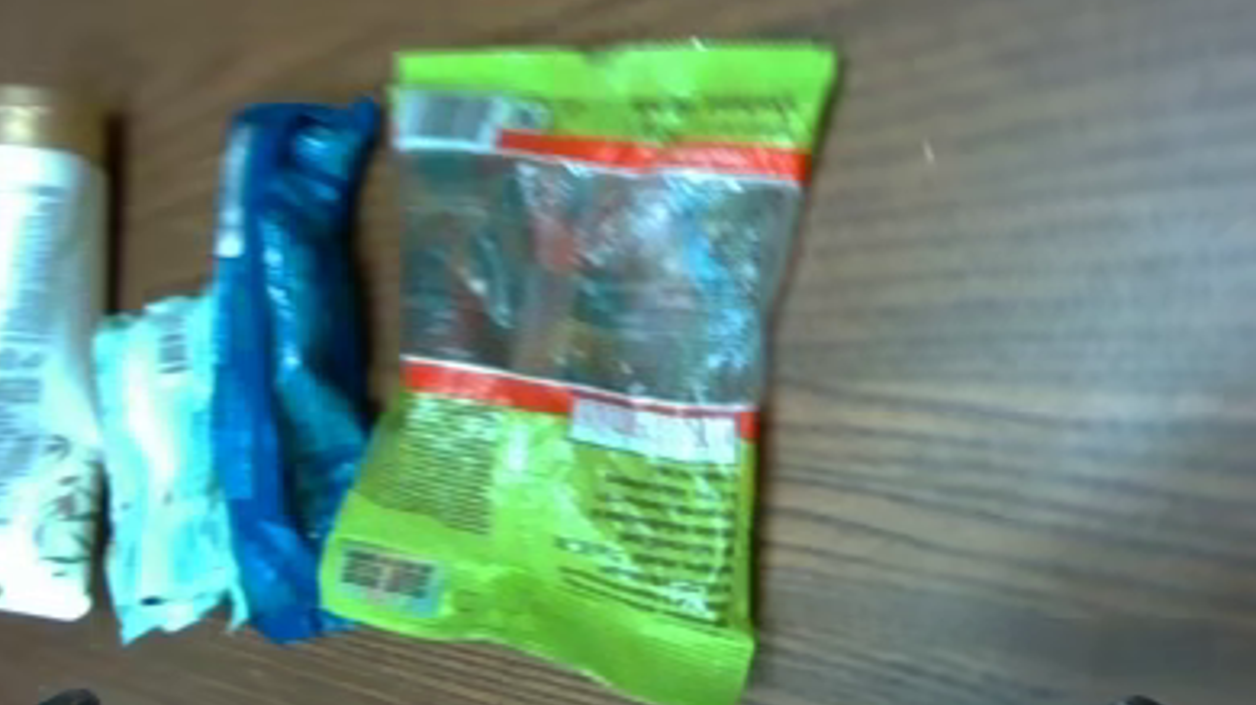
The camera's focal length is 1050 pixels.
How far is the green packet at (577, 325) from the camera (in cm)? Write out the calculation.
True size: about 17.6 cm
Edges: (531, 652), (617, 50)
Size in the image = sqrt((617 - 531)^2 + (652 - 50)^2) = 608 px
Distance = focal length * true size / size in the image = 1050 * 17.6 / 608 = 30.4 cm
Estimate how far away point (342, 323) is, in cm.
35.0
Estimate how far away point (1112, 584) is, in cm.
24.7
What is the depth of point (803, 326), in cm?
28.8
